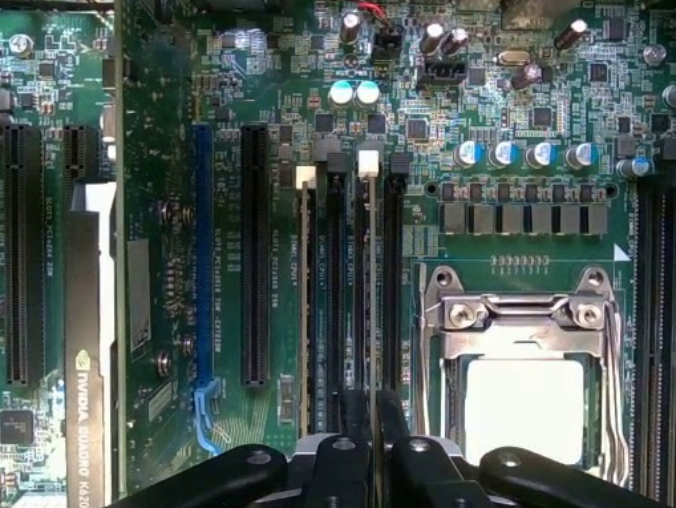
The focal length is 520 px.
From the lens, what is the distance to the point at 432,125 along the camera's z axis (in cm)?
18.8

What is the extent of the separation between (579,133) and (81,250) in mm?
169

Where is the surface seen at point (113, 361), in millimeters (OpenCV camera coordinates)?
(-52, 25, 119)

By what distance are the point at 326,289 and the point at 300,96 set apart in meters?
0.069

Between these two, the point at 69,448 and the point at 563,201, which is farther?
the point at 563,201

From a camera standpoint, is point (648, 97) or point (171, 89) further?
point (648, 97)

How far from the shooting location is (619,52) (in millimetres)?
191

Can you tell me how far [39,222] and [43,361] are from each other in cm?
5.0

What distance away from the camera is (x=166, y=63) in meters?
0.144

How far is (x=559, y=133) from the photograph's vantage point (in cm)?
19.0

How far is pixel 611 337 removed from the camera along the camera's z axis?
19.1cm

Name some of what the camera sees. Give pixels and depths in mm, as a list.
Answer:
- white latch [369, 161]: 170 mm
- processor socket [523, 387]: 186 mm

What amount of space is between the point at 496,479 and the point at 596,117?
0.145m

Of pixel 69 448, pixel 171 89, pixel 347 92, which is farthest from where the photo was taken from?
pixel 347 92

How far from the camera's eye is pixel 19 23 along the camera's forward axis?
18.2 cm

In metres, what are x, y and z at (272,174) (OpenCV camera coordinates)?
(-0.023, -0.028, 0.187)

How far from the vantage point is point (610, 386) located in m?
0.191

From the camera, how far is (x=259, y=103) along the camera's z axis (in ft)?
0.610
